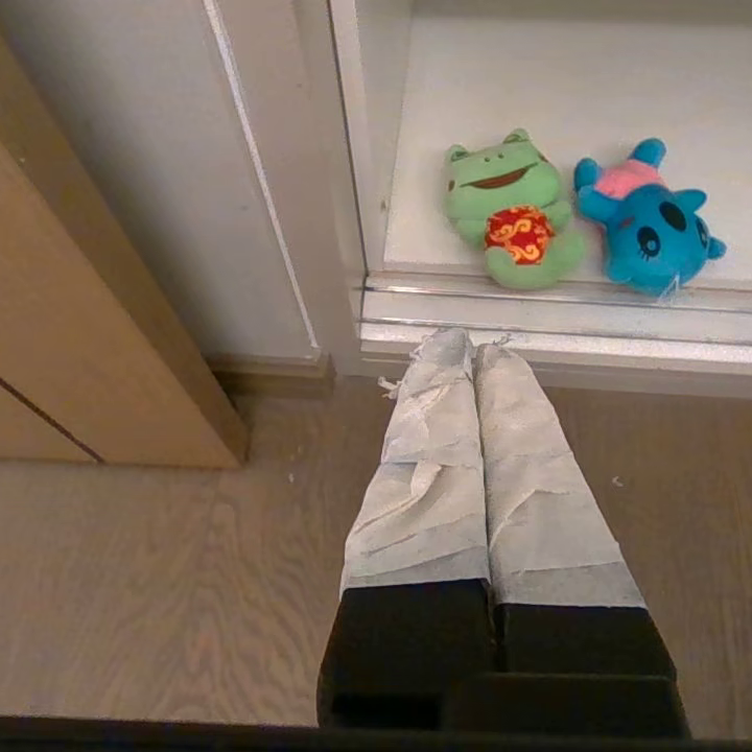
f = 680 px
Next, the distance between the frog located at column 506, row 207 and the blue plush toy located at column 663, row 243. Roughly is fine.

around 17 cm

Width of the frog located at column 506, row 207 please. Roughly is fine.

around 12 cm

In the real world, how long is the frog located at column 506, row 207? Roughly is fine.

around 17 cm

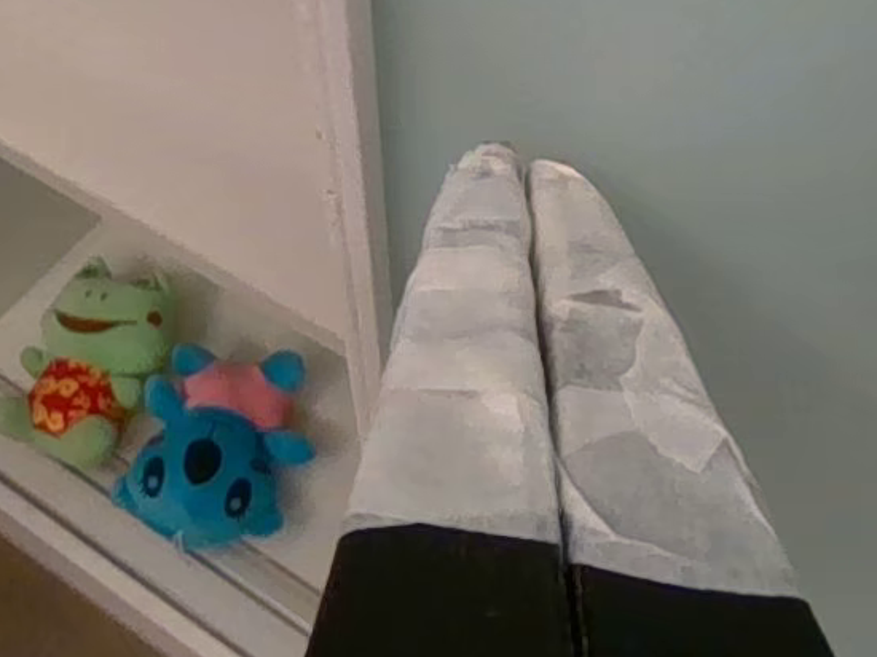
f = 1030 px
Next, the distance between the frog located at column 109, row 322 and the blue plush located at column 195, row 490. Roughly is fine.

around 19 cm

